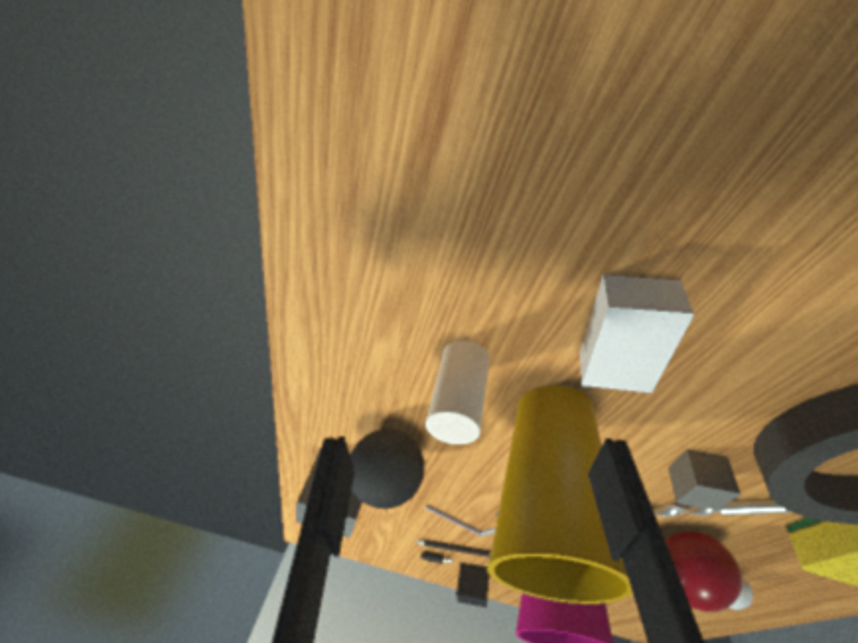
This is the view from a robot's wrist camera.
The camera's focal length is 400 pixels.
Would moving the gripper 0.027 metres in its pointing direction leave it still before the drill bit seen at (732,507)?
yes
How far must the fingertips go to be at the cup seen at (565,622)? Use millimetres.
255 millimetres
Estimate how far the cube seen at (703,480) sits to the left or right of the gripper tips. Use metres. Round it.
right by 0.15 metres
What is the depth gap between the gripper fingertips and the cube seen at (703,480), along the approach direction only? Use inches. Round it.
2 inches
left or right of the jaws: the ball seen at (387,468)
left
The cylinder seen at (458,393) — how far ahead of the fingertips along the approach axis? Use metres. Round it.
0.06 metres
